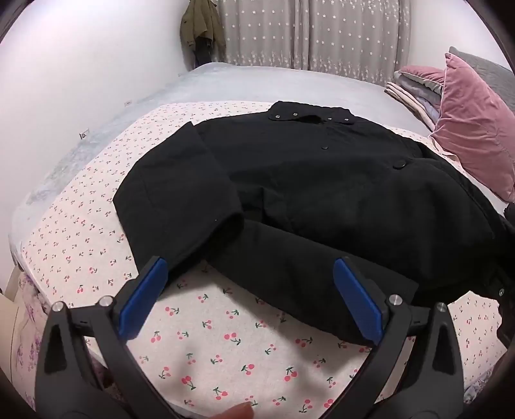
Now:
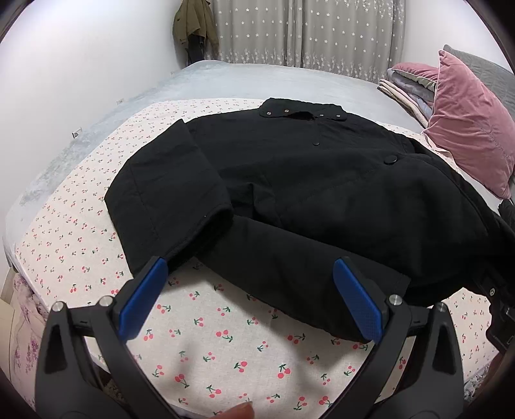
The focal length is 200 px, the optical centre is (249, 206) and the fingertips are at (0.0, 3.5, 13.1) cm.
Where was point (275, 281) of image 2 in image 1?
[285, 285]
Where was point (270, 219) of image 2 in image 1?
[280, 222]
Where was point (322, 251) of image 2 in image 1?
[331, 255]
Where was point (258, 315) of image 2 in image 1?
[267, 319]
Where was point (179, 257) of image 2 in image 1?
[189, 260]
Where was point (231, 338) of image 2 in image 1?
[239, 341]
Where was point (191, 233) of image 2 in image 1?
[202, 236]
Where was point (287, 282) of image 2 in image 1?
[299, 287]
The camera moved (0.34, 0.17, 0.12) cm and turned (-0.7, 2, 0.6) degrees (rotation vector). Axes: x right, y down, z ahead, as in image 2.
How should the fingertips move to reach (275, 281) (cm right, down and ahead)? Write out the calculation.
Match in image 1: (285, 285)
Lens distortion: small
With the camera's turn undone = (285, 285) rotated by (0.7, -2, -0.6) degrees = (278, 281)
Shift in x = 278 - 275 = 3 px, too small to triangulate
Depth: about 15.5 cm
Right of the camera: about 2.1 cm
Down from the camera: about 6.2 cm
From the fingertips = (right, down, depth) - fingertips = (2.1, 6.2, 15.5) - (0.0, 3.5, 13.1) = (2.1, 2.7, 2.4) cm
Would closing now pinch that exact spot? no
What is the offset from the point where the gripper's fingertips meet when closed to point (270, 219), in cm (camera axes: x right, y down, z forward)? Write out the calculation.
Match in image 1: (280, 222)
Lens distortion: small
With the camera's turn undone = (280, 222) rotated by (0.7, -2, -0.6) degrees = (273, 219)
Shift in x = 273 - 270 = 3 px, too small to triangulate
Depth: about 20.9 cm
Right of the camera = (x - centre x) * depth / focal length = (270 - 249) * 20.9 / 200 = 2.2 cm
Down from the camera = (y - centre y) * depth / focal length = (219 - 206) * 20.9 / 200 = 1.4 cm
From the fingertips = (right, down, depth) - fingertips = (2.2, 1.4, 20.9) - (0.0, 3.5, 13.1) = (2.2, -2.1, 7.8) cm
Would closing now pinch that exact spot? no
